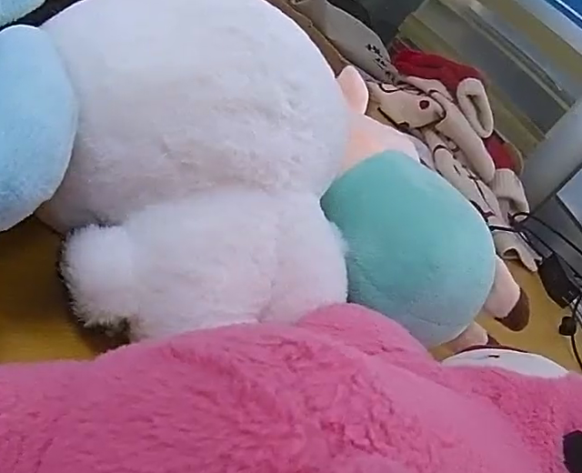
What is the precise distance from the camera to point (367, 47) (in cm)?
91.5

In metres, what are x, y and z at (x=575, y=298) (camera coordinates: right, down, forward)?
(0.401, 0.068, 0.711)

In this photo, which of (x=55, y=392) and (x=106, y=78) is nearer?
(x=55, y=392)

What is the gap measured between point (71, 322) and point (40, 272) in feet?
0.084

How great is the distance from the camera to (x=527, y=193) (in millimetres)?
903

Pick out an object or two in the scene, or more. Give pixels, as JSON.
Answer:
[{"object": "white plush", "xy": [201, 150]}]

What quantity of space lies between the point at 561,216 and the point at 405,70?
0.344 m

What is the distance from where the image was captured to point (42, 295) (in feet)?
0.623

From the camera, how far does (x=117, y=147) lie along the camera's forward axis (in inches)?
7.14

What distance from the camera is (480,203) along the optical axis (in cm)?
70.5

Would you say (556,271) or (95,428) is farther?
(556,271)

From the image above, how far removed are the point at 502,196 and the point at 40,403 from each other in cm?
79.1

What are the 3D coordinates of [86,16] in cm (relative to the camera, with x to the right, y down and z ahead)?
(-7.1, -8.5, 18.8)

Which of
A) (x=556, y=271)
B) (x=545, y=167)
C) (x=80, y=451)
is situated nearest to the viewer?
(x=80, y=451)

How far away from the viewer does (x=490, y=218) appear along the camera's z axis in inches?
26.71

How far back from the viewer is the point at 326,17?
81.5cm

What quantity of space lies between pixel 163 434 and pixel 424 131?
748 millimetres

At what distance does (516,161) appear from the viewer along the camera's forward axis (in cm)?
85.6
